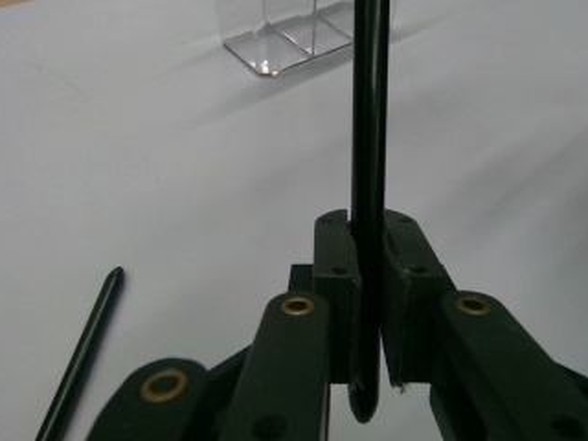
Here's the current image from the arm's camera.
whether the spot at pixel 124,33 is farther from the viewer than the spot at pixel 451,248 Yep.
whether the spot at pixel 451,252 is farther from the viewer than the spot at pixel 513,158 Nope.
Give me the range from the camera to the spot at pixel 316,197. 20.9 cm.
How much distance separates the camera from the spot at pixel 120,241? 19.3 cm.
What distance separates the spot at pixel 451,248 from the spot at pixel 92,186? 18.5 cm.
